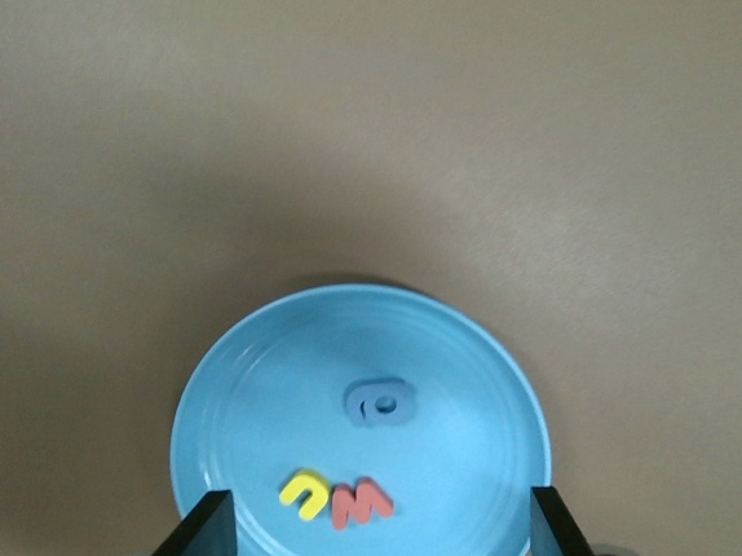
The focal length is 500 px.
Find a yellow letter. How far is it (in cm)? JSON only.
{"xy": [308, 486], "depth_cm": 27.3}
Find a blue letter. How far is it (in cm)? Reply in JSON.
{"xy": [381, 404], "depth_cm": 26.8}
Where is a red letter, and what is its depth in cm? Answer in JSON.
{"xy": [358, 503], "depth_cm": 27.5}
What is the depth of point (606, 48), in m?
0.24
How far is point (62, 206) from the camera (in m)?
0.26
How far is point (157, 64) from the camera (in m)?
0.25
